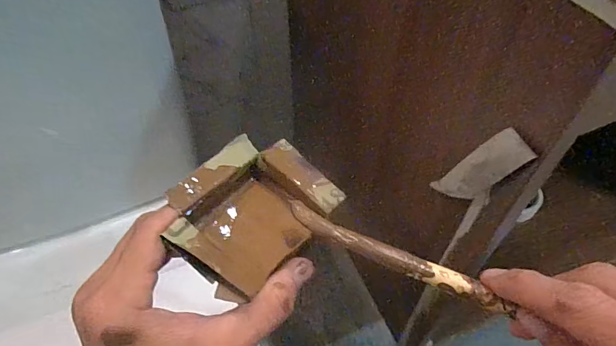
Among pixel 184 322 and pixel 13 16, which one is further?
pixel 13 16

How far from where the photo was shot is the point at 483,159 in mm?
271

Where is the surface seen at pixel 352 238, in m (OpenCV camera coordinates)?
(0.023, 0.034, 0.220)

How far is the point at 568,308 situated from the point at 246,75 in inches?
22.40

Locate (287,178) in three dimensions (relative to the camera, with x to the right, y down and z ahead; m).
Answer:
(-0.012, 0.003, 0.247)

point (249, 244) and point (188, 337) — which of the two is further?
point (249, 244)

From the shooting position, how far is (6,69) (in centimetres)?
50.2

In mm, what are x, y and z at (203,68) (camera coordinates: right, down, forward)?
(-154, -154, 620)

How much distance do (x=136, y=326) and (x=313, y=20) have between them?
0.52 meters

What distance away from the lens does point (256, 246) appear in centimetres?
23.2

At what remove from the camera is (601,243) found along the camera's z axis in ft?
2.81

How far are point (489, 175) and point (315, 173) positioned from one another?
115 mm

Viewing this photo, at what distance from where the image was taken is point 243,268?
0.21 m

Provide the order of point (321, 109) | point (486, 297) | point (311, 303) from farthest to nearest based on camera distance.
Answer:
1. point (311, 303)
2. point (321, 109)
3. point (486, 297)

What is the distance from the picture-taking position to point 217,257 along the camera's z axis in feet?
0.69

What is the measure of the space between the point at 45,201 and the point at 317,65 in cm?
42.4

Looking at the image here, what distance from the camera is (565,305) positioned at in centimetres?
16.4

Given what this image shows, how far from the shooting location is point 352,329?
864mm

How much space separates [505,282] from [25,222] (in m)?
0.58

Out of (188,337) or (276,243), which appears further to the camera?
(276,243)

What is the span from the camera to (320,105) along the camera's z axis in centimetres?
66.0

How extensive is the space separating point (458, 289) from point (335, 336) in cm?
71.1

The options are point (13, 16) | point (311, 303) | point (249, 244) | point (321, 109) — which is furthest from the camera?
point (311, 303)
